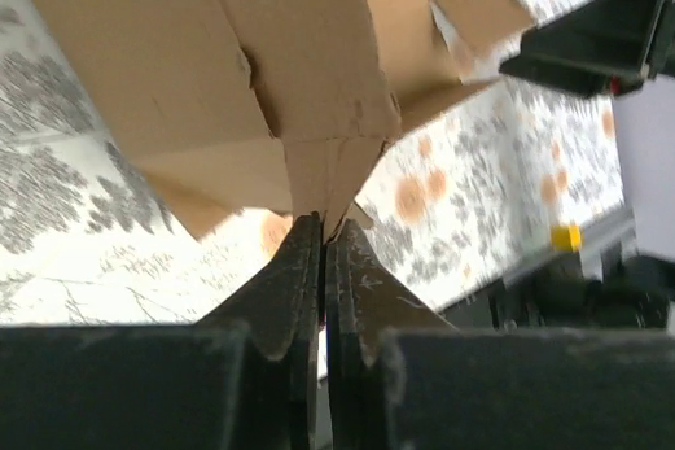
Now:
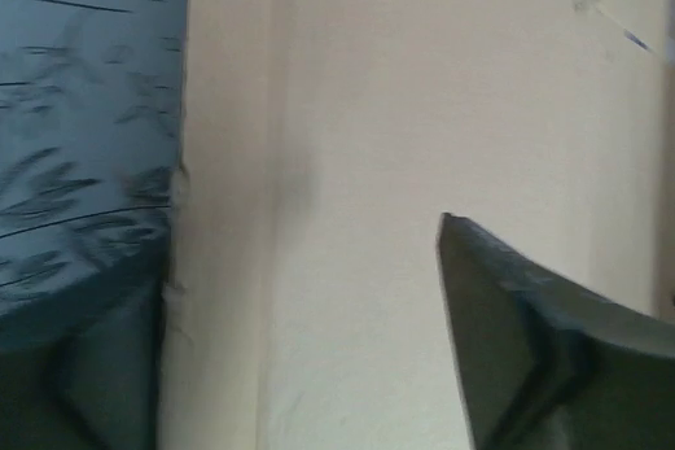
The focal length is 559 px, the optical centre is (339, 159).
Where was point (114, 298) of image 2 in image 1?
on the gripper
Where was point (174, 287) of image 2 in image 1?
on the gripper
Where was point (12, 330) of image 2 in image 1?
on the gripper
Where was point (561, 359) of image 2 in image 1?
on the gripper
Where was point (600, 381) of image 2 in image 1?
on the gripper
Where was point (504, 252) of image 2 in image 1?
on the gripper
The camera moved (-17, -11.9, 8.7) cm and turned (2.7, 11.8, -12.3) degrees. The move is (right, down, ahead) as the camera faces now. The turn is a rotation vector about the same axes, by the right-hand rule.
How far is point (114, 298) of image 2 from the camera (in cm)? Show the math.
Same point in image 1: it moves with the camera, so can't triangulate
Depth ≈ 8.6 cm
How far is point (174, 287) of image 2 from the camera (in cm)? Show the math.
Same point in image 1: it moves with the camera, so can't triangulate
Depth ≈ 10.8 cm
